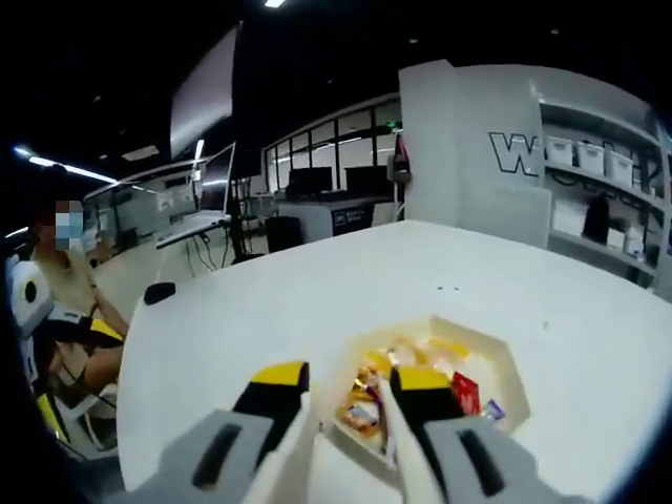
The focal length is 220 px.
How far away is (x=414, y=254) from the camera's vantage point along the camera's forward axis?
612mm

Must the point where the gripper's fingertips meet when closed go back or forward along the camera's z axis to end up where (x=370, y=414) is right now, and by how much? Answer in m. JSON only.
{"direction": "forward", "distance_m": 0.042}

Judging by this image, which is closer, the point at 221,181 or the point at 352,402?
the point at 352,402

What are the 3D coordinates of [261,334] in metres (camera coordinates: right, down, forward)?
(-0.130, 0.111, 0.308)

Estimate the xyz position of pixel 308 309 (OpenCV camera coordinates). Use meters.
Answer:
(-0.067, 0.082, 0.375)

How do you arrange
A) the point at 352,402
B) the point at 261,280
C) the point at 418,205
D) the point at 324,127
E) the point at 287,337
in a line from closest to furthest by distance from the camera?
the point at 352,402
the point at 287,337
the point at 261,280
the point at 418,205
the point at 324,127

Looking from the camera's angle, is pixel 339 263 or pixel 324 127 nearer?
pixel 339 263

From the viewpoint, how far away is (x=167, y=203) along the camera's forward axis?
4183mm

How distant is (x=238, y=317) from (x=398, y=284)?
0.321 metres

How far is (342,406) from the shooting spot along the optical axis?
175 millimetres

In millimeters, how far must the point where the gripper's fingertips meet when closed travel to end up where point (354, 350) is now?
124

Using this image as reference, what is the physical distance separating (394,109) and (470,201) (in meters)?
1.940

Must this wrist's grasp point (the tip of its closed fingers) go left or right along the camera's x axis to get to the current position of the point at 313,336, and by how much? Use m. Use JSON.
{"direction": "left", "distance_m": 0.060}

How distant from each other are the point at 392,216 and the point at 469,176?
3.465 ft

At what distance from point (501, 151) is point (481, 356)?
2.439m

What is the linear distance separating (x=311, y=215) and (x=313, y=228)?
14.1 centimetres

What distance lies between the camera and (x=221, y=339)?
0.945ft

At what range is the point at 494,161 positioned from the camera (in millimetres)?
1775

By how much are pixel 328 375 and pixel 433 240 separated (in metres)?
0.642

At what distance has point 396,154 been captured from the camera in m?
2.255

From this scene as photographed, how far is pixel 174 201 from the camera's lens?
430.8cm

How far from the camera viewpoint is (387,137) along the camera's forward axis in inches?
120.04

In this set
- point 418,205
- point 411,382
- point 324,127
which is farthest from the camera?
point 324,127

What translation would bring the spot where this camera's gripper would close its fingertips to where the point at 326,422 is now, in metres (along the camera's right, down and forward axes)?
(-0.031, 0.102, 0.046)

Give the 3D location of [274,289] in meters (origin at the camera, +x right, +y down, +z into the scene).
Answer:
(-0.152, 0.057, 0.446)

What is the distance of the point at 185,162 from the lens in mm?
4279
